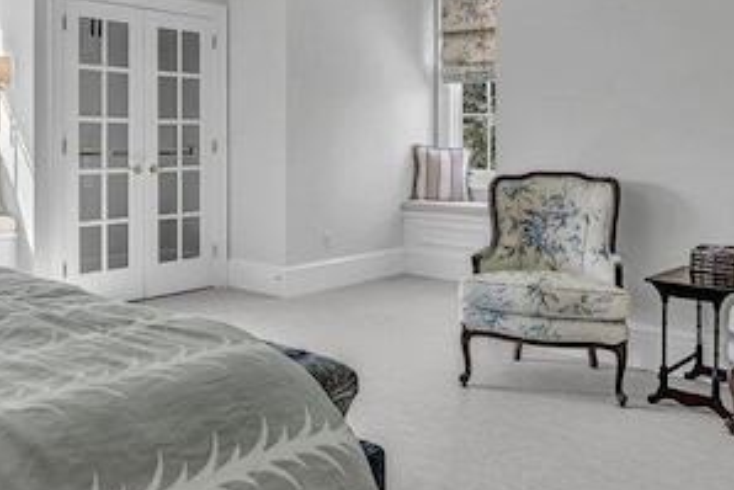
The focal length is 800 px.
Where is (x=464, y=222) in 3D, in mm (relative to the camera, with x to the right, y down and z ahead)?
(765, -195, 6378)

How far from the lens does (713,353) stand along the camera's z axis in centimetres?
389

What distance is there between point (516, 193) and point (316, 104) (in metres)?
2.10

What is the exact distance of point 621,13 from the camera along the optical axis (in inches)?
162

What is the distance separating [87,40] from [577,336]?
3487 mm

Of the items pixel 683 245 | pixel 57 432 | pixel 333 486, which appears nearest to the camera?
pixel 57 432

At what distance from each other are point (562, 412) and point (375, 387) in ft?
2.73

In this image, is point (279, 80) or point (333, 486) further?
point (279, 80)

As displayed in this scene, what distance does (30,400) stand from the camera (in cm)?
132

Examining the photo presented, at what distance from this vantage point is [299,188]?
5.78 m

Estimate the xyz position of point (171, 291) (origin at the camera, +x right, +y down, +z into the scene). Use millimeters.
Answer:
(-1410, 317, 5785)

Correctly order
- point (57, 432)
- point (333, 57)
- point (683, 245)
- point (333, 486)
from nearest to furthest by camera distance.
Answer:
point (57, 432), point (333, 486), point (683, 245), point (333, 57)

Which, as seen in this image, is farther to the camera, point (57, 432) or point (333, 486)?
point (333, 486)

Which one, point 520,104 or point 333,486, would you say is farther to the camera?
point 520,104

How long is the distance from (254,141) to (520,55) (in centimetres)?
220

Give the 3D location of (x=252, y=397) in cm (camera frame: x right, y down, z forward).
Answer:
(-21, 28, 153)

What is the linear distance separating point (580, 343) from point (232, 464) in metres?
2.50

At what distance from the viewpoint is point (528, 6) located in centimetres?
440

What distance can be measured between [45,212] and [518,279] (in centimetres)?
292

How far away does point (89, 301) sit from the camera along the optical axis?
2.04m

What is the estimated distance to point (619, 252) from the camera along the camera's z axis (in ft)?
14.1

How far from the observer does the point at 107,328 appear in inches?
70.5

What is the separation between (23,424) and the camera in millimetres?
1243
